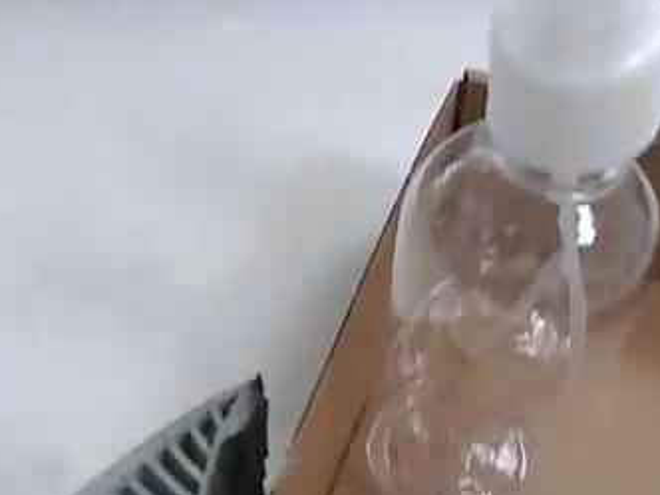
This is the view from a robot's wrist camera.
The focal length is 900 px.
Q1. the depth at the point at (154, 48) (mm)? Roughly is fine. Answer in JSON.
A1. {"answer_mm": 299}

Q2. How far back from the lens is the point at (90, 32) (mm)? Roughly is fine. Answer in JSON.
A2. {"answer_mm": 301}

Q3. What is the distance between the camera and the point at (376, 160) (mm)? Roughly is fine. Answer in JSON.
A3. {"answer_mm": 276}

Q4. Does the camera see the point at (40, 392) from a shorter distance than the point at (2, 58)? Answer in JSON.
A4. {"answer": true}

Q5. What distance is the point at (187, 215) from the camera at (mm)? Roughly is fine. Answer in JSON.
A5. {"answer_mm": 261}

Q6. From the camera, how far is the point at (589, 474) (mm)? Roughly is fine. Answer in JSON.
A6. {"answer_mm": 228}

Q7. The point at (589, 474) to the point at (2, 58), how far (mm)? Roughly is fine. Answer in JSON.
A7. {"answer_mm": 217}

